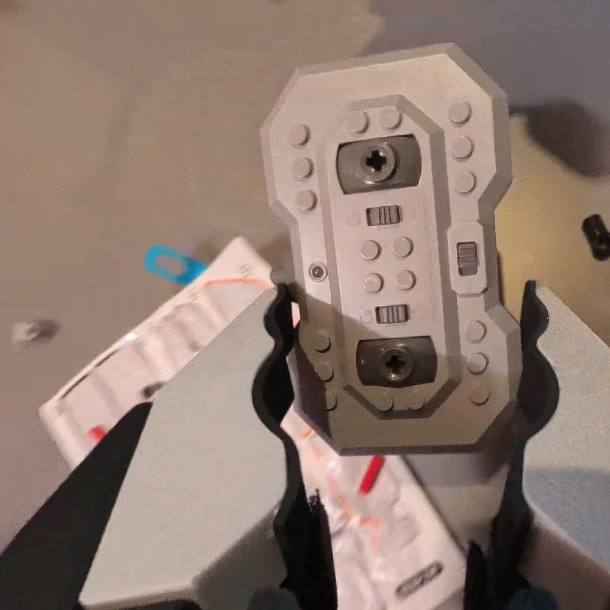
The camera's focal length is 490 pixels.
(1) Is distance camera to the point at (68,176) smaller than 530mm?
Solution: Yes.
(2) what depth is the point at (198,413) at
Solution: 92mm.
(3) Is the camera closer to the point at (258,315) than to the point at (51,321)?
Solution: Yes.
(4) Compare the depth of the point at (198,296) and the grey studded remote-control block at (385,254); which is closer to the camera?
Solution: The grey studded remote-control block at (385,254).
(5) What distance separates the point at (606,46) from the camera?
Solution: 193mm.
